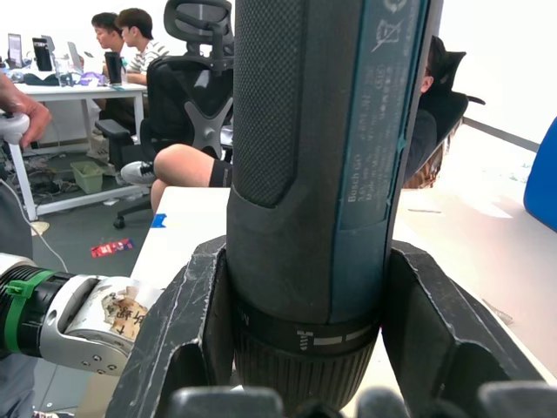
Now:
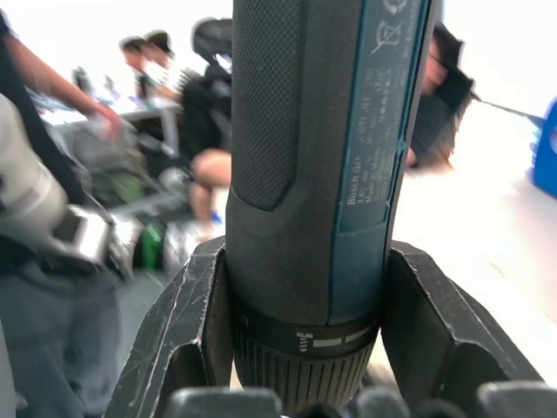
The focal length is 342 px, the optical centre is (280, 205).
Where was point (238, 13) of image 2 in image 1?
on the gripper
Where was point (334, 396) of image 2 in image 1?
on the gripper
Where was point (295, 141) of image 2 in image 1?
on the gripper
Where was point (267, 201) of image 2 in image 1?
moved
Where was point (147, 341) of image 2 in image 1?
on the gripper
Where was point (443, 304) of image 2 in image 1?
on the gripper
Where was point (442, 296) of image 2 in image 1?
on the gripper
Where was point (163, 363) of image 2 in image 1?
on the gripper
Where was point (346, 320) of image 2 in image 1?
on the gripper
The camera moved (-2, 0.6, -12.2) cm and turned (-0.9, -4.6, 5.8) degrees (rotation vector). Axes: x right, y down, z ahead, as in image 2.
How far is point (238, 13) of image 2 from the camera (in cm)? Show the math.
Match in image 1: it moves with the camera, so can't triangulate
Depth by eye ≈ 6.1 cm
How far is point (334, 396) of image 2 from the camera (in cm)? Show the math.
Match in image 1: it moves with the camera, so can't triangulate
Depth by eye ≈ 8.2 cm
